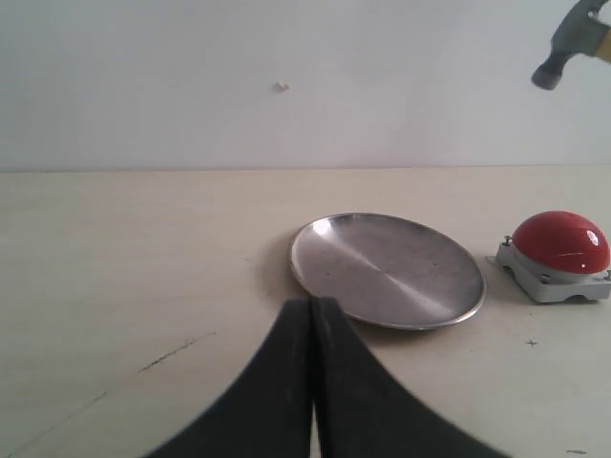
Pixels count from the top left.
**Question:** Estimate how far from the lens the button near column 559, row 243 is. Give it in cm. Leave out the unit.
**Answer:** 46.6

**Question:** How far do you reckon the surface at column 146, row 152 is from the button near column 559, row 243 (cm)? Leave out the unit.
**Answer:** 52.6

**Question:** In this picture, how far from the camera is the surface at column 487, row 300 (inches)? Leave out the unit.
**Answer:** 18.5

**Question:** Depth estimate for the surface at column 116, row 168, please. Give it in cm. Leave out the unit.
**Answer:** 66.8

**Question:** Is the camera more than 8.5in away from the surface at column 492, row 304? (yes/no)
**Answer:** yes

